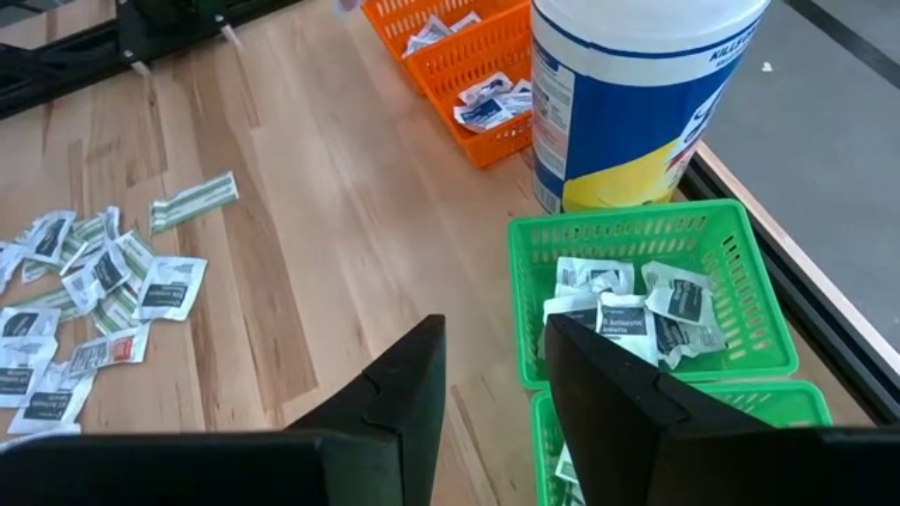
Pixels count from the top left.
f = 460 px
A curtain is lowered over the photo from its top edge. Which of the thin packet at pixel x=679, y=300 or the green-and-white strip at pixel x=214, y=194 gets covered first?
The green-and-white strip
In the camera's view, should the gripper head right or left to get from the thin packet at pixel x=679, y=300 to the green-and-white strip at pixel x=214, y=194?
Left
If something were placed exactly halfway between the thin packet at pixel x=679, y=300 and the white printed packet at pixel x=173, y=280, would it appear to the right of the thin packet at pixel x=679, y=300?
No
